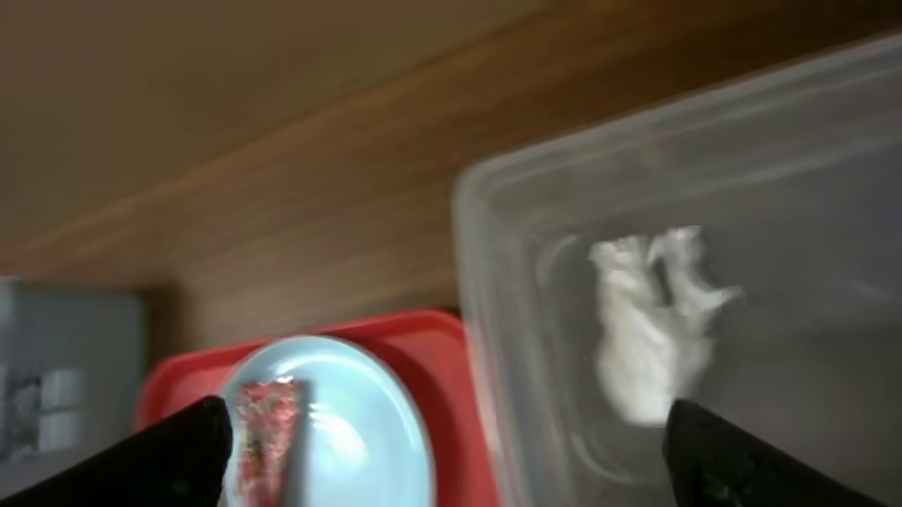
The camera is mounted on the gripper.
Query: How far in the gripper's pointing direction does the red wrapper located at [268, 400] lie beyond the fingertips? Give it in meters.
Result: 0.181 m.
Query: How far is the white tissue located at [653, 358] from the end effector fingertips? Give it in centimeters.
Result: 18.0 cm.
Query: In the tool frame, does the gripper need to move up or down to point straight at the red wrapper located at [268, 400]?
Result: Down.
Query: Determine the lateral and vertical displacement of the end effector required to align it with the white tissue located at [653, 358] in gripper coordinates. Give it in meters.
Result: 0.107 m right / 0.078 m down.
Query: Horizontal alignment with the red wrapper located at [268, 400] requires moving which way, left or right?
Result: Left.
